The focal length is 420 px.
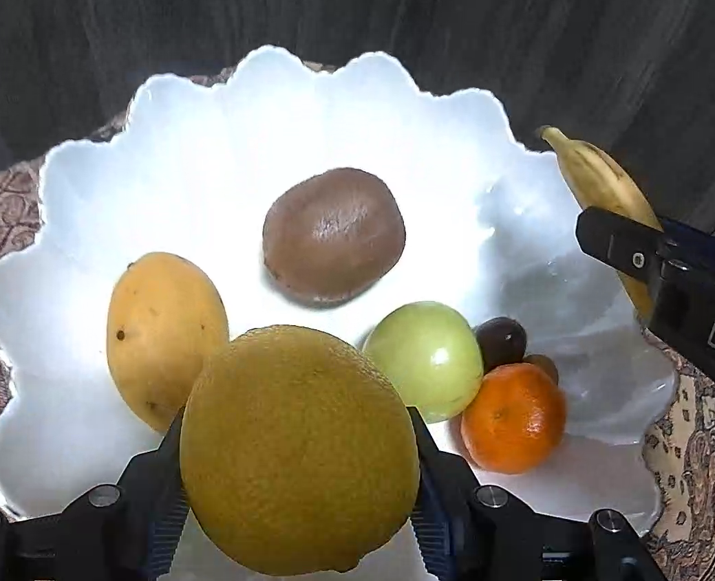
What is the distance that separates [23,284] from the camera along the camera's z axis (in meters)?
0.113

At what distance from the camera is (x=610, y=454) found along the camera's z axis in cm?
15.2

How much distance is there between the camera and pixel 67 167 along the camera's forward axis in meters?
0.137

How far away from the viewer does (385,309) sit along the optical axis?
20.5cm

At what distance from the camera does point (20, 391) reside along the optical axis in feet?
0.323

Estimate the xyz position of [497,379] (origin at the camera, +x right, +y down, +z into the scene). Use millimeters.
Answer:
(57, 35, 162)

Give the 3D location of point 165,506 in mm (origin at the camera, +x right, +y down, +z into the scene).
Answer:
(-37, 44, 70)

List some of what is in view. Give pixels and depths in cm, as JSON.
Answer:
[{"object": "white scalloped bowl", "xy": [179, 128], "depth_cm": 17.9}, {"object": "large yellow citrus fruit", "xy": [298, 449], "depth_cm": 7.2}, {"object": "kiwi", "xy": [334, 234], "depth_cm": 16.4}]

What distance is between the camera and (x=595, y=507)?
0.136m

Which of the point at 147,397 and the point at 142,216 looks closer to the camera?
the point at 147,397

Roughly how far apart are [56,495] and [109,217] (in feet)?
0.375

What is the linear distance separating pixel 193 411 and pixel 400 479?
4.6 cm

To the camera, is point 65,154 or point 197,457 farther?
point 65,154

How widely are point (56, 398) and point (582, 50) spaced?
16.59 inches

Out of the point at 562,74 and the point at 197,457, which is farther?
the point at 562,74

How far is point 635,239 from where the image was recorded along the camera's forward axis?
121mm

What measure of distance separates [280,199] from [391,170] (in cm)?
8.2

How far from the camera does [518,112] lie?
0.370m
